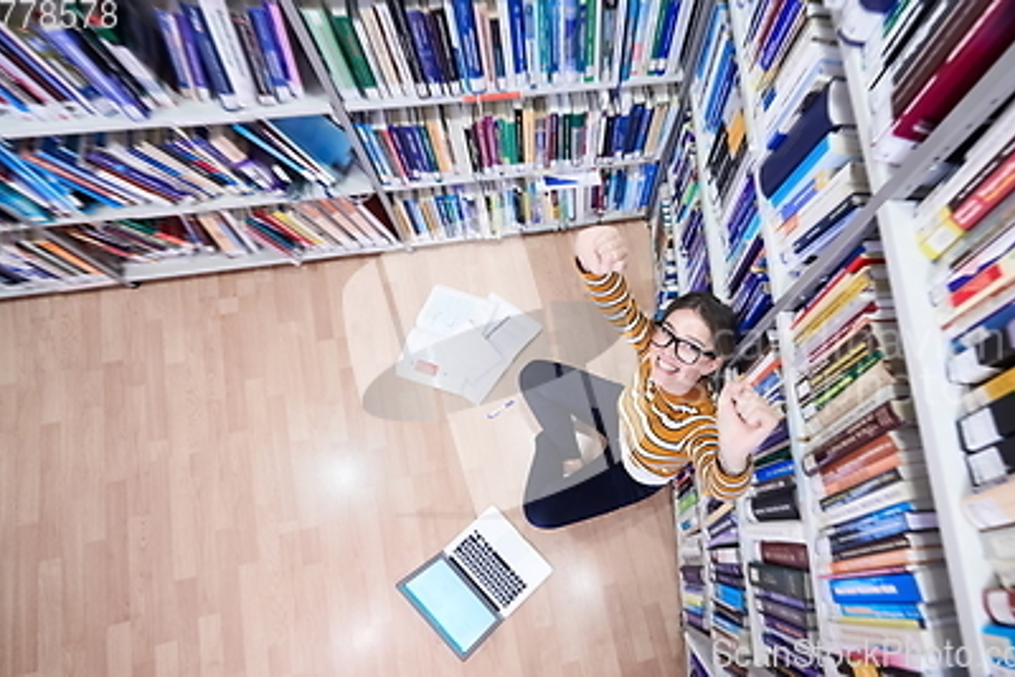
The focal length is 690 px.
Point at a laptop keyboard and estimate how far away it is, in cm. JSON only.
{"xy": [488, 569], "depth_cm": 169.5}
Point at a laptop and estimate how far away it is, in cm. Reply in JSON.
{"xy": [475, 581], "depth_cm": 168.6}
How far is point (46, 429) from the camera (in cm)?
176.3
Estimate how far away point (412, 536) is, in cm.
172.6
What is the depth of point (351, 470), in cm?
177.5
